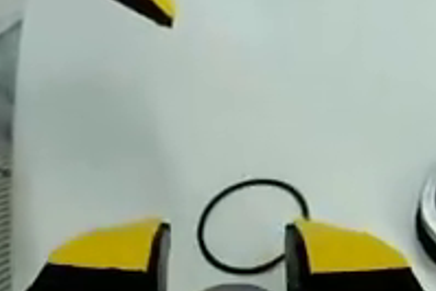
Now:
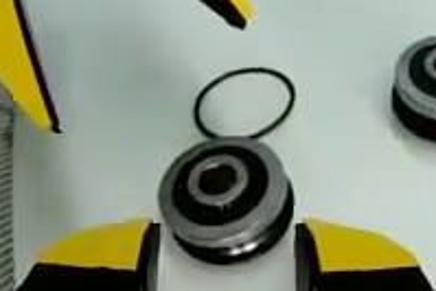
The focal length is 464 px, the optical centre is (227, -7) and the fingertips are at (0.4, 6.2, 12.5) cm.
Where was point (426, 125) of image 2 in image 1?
out of view
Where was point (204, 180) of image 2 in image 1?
out of view
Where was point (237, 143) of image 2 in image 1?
[244, 289]
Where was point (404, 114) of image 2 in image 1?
[429, 246]
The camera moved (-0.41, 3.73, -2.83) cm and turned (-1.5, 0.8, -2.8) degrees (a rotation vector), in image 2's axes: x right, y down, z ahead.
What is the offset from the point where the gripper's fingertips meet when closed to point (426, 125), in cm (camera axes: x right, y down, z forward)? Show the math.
Match in image 1: out of view, so can't triangulate
Depth: about 14.4 cm
Right of the camera: about 6.8 cm
Down from the camera: about 4.5 cm
Offset = (right, down, depth) - fingertips = (6.8, 4.5, 14.4) - (0.4, 6.2, 12.5) = (6.4, -1.7, 1.9) cm
Is that point where the fingertips would close? no
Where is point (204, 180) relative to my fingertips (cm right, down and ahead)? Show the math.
Match in image 1: out of view, so can't triangulate
Depth: about 13.8 cm
Right of the camera: about -0.7 cm
Down from the camera: about 5.9 cm
Offset = (right, down, depth) - fingertips = (-0.7, 5.9, 13.8) - (0.4, 6.2, 12.5) = (-1.1, -0.3, 1.3) cm
Is that point where the fingertips would close? maybe
